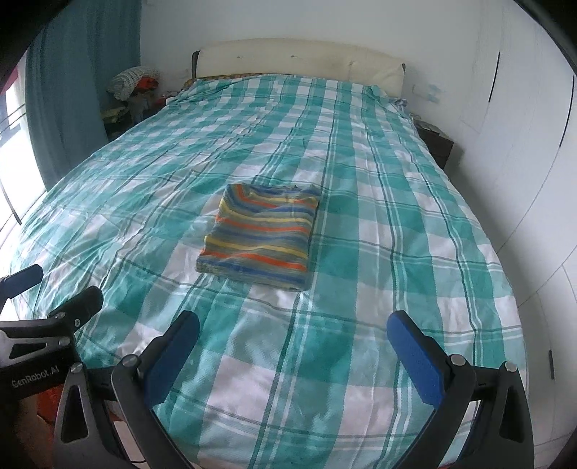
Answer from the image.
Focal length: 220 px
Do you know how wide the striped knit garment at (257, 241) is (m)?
0.181
